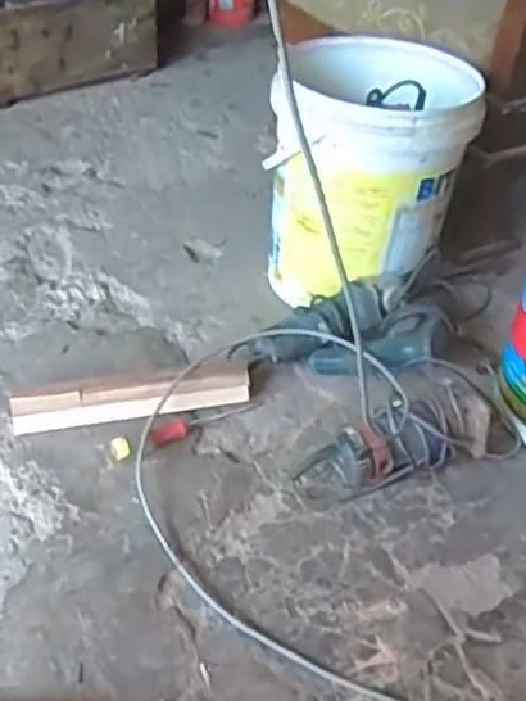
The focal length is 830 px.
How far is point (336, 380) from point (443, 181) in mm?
331

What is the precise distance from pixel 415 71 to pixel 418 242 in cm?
25.6

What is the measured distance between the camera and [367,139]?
3.790ft

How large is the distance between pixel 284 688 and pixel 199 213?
1006 millimetres

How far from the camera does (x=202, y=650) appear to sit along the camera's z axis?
865mm

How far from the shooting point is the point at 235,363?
3.857ft

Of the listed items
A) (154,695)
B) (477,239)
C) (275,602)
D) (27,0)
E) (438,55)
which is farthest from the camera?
(27,0)

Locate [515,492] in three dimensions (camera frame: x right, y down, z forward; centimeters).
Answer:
(32.6, 18.5, 109.0)

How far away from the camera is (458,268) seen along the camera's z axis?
1.51m

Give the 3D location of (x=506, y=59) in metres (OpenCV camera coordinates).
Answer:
(0.383, -0.459, 1.342)

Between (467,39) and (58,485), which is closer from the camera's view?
(58,485)

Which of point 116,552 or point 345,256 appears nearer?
point 116,552

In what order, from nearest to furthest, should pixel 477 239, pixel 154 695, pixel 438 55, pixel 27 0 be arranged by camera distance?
pixel 154 695 → pixel 438 55 → pixel 477 239 → pixel 27 0

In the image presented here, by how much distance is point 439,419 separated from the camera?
106.0cm

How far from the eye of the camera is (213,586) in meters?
0.94

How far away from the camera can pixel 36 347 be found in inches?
49.24

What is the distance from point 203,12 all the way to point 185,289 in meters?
1.47

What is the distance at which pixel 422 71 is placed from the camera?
1.27 meters

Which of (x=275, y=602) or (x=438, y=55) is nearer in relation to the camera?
(x=275, y=602)

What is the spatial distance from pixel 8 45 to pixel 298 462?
4.014ft

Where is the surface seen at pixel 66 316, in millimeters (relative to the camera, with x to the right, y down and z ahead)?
(-317, -54, 1323)

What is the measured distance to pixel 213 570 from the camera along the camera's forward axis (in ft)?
3.13

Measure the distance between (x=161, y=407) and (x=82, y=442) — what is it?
0.374 feet
